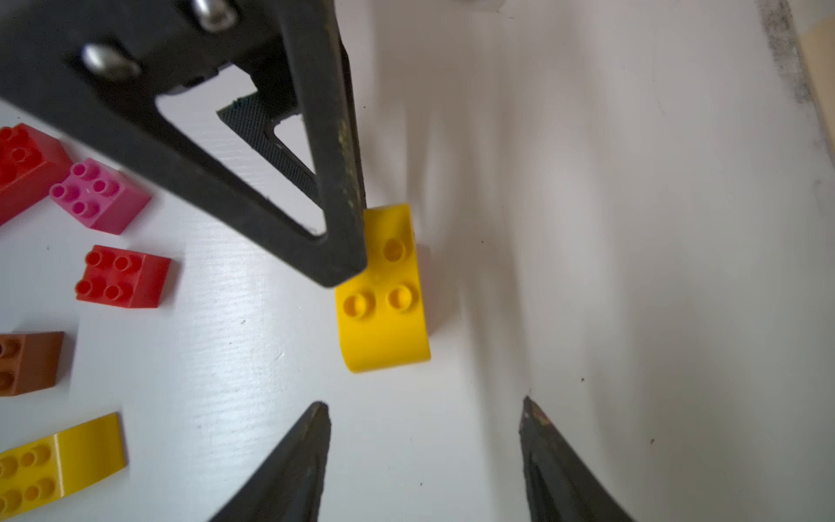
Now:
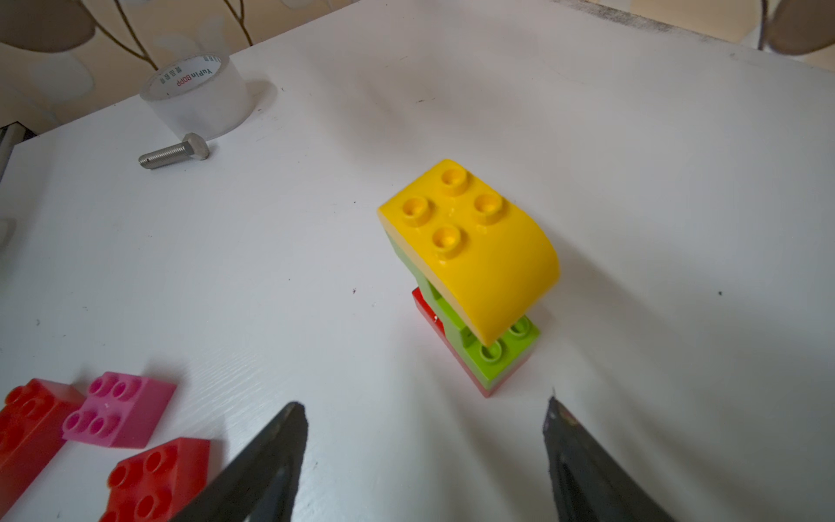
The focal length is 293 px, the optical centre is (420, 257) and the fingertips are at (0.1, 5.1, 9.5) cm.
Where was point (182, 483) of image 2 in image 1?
[141, 286]
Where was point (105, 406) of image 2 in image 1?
[86, 191]
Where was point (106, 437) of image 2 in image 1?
[85, 219]
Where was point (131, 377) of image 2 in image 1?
[111, 177]
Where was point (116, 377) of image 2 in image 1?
[98, 170]
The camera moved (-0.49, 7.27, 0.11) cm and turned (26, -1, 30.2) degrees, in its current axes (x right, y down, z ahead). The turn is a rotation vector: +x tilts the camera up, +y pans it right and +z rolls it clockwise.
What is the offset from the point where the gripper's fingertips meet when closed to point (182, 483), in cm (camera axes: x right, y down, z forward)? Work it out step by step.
In image 1: (141, 286)
Lens distortion: small, but non-square pixels can throw off triangulation
Depth by eye ≈ 13.8 cm
Right of the camera ≈ -11.3 cm
Down from the camera ≈ 10.0 cm
From the fingertips = (right, down, depth) − fingertips = (-11.3, 10.0, 13.8) − (0.1, 5.1, 9.5) = (-11.4, 4.9, 4.3) cm
Would closing now pinch that exact spot? no
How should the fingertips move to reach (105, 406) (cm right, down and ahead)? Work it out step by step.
In image 1: (86, 191)
Lens distortion: small, but non-square pixels can throw off triangulation
Depth by eye ≈ 15.8 cm
Right of the camera ≈ -17.1 cm
Down from the camera ≈ 7.5 cm
From the fingertips = (right, down, depth) − fingertips = (-17.1, 7.5, 15.8) − (0.1, 5.1, 9.5) = (-17.2, 2.4, 6.3) cm
Would closing now pinch that exact spot? no
